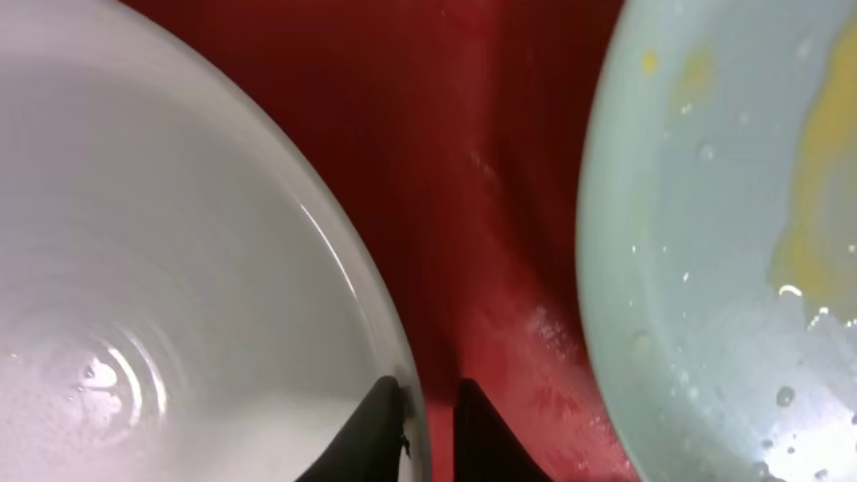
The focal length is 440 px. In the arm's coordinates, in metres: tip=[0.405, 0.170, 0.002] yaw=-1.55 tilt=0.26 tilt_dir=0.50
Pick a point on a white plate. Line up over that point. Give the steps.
White plate: at (204, 336)
Spot straight below the gripper: (429, 376)
Gap right in the image ≈ -0.055 m
Gap up in the image ≈ 0.008 m
Image right, in the arm's axes = (cos(yaw), sin(yaw)) = (cos(-1.55), sin(-1.55)) = (0.021, -1.000)
Image up, in the arm's axes = (-sin(yaw), cos(yaw)) = (1.000, 0.021)
Move = gap right * image right + gap up * image up = -0.055 * (0.021, -1.000) + 0.008 * (1.000, 0.021) = (0.007, 0.055) m
Target = tip + move = (0.405, 0.170) + (0.007, 0.055) = (0.412, 0.225) m
Distance to move = sqrt(0.007^2 + 0.055^2) = 0.055 m
Lined up to begin with (within 0.02 m)? 0.055 >= 0.02, so no
